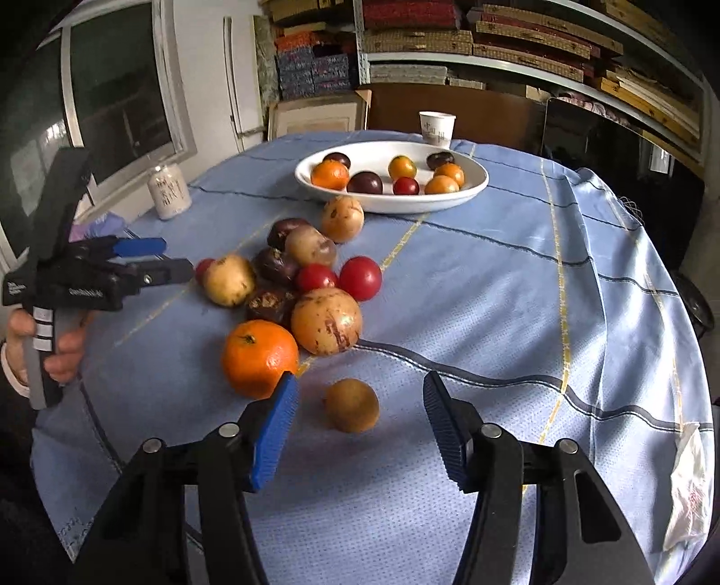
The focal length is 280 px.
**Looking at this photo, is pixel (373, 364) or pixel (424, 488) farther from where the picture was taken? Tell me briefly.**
Pixel (373, 364) is the more distant one.

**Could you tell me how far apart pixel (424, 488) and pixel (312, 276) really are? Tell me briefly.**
15.0 cm

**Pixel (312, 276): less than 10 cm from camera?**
No

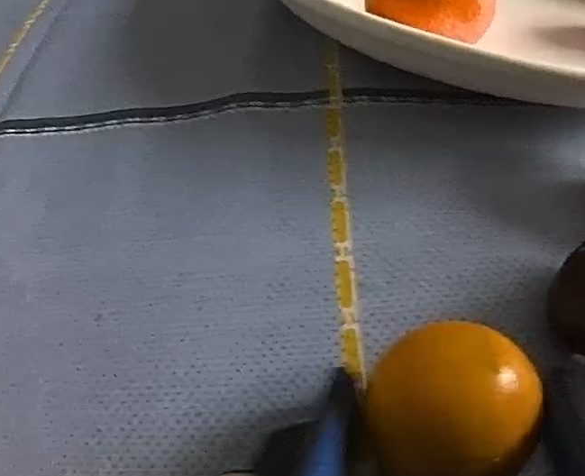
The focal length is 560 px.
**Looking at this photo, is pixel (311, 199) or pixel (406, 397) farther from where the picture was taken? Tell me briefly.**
Pixel (311, 199) is the more distant one.

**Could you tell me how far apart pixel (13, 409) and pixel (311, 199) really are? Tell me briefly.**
10.7 cm

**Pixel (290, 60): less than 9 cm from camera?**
No

